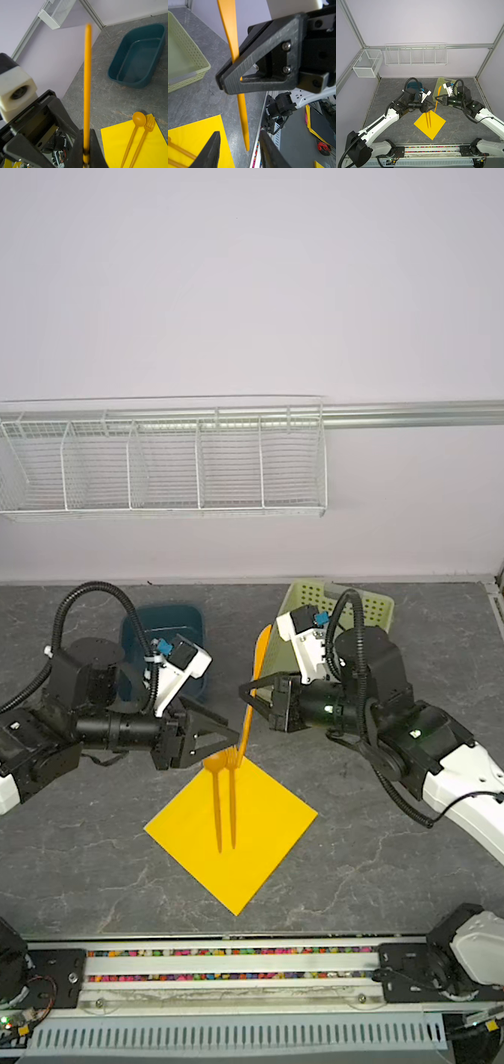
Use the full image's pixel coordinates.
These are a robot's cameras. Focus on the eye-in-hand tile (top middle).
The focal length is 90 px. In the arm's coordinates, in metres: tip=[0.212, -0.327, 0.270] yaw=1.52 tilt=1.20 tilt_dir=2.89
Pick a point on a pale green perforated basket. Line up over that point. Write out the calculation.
Pale green perforated basket: at (195, 73)
Where the gripper would land: (195, 156)
Gap right in the image ~ -0.065 m
Gap up in the image ~ 0.197 m
Image right, in the arm's axes = (cos(yaw), sin(yaw)) = (cos(1.52), sin(1.52)) = (0.051, 0.999)
Image up, in the arm's axes = (-sin(yaw), cos(yaw)) = (-0.999, 0.051)
Move = gap right * image right + gap up * image up = -0.065 * (0.051, 0.999) + 0.197 * (-0.999, 0.051) = (-0.200, -0.055) m
Goal = tip + move = (0.212, -0.327) + (-0.200, -0.055) = (0.012, -0.382) m
Length of the move = sqrt((-0.200)**2 + (-0.055)**2) = 0.207 m
Lined up before moving (within 0.02 m)? 0.207 >= 0.02, so no
